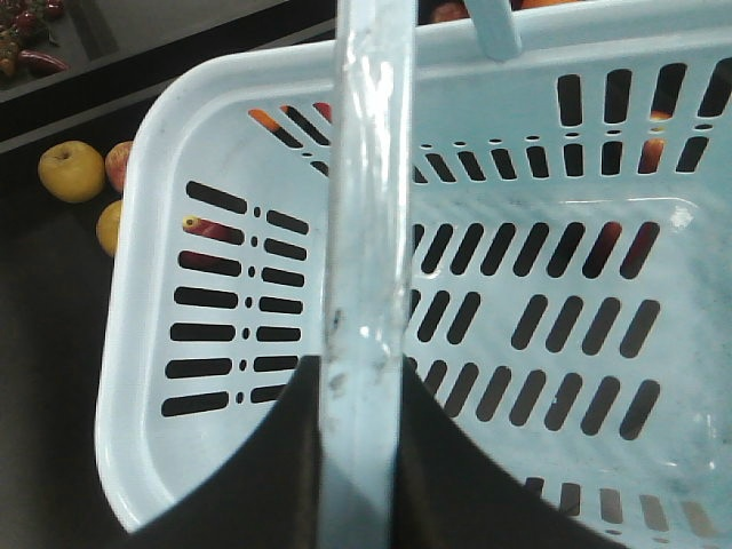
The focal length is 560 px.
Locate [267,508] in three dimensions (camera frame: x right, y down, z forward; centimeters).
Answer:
(-1.0, 3.0, 6.5)

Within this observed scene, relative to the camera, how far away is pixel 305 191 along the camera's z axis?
329mm

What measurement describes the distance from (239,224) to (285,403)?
0.209 m

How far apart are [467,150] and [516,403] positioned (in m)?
0.139

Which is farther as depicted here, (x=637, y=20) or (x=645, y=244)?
(x=645, y=244)

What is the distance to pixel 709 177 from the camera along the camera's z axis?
0.849 ft

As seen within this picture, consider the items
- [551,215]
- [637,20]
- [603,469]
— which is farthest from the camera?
[551,215]

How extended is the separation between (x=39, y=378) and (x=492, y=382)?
0.556 metres

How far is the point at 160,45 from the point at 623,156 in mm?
795

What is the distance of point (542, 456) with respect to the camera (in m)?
0.296

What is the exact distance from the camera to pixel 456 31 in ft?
0.668

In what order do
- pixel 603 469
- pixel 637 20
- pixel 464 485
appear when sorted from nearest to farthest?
pixel 464 485 < pixel 637 20 < pixel 603 469

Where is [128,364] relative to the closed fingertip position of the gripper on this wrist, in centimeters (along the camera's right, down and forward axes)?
(-9.2, 1.8, 11.7)

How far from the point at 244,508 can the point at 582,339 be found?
27.2 centimetres

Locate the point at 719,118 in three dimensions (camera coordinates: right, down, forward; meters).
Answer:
(0.144, -0.051, 0.223)

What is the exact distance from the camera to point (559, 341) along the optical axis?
0.306 meters

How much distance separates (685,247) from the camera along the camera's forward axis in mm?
284

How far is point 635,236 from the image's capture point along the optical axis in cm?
29.6

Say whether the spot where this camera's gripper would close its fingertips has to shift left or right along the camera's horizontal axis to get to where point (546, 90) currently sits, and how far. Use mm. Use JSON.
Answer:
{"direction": "right", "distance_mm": 73}

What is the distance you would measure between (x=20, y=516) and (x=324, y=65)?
22.42 inches

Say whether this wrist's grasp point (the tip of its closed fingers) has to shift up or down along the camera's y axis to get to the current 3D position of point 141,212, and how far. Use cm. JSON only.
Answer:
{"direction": "up", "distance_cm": 4.6}

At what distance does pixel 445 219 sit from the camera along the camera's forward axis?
1.133 feet

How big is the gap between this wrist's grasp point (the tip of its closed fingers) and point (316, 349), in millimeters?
229

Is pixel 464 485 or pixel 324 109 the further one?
pixel 324 109

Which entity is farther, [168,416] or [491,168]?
[491,168]

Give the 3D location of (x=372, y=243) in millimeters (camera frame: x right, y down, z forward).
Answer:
(3, -1, 90)

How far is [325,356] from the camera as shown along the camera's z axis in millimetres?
88
